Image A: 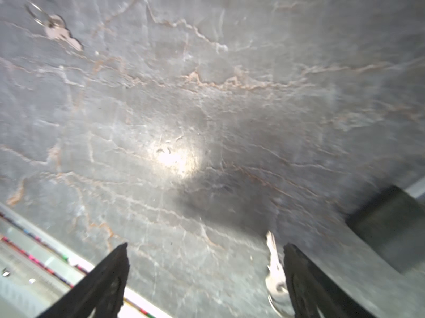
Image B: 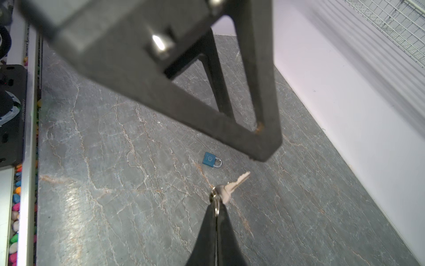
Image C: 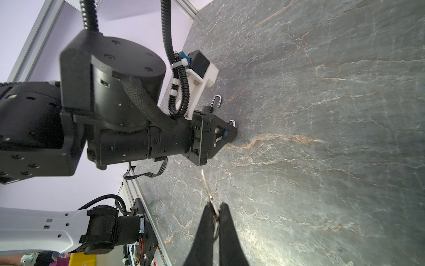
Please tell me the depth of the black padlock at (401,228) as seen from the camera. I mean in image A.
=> ~3 in
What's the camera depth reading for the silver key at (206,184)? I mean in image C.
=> ~11 in
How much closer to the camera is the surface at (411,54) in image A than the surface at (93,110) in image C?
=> 2 in
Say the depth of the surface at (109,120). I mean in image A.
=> ~5 in
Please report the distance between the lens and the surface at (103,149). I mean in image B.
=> ~11 in
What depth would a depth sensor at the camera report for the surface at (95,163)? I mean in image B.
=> ~10 in
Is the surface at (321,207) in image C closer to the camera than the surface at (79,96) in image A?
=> No
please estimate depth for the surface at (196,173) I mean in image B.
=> ~12 in
